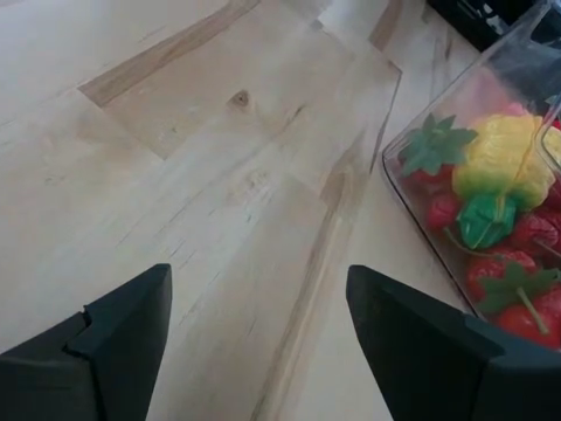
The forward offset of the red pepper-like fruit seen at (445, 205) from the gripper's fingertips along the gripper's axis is 10 cm.
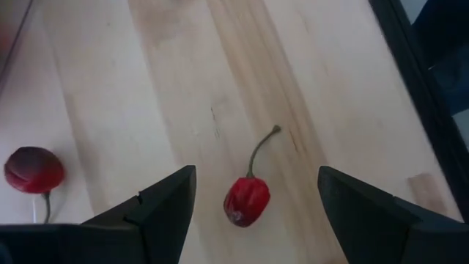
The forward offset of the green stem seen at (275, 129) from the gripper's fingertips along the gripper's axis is 3 cm.
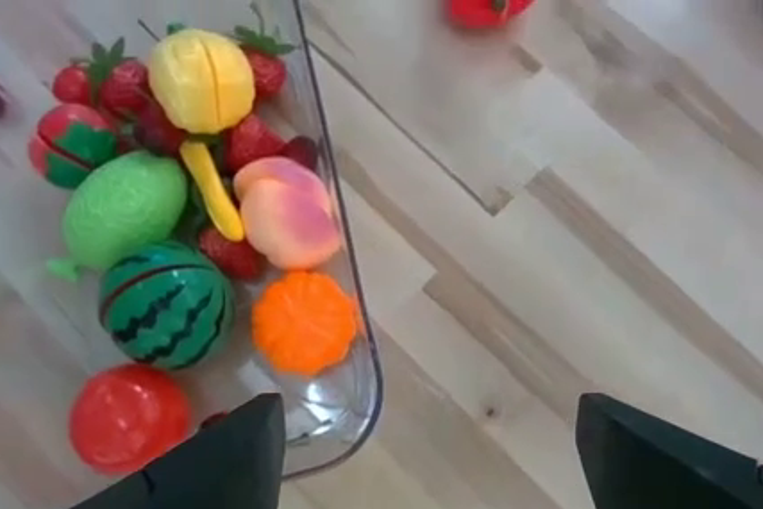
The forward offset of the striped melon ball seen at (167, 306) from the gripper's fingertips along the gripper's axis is 15 cm.
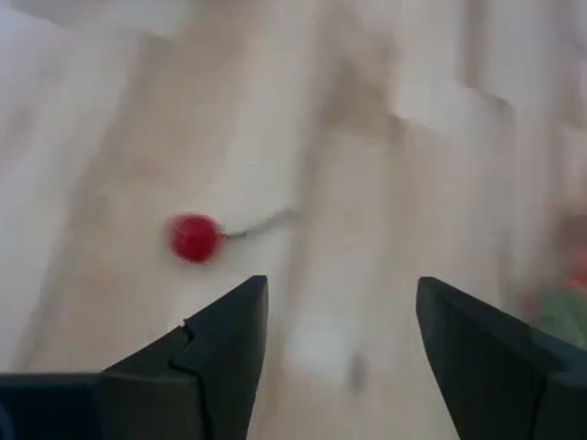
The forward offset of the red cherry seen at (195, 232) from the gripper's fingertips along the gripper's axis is 7 cm.
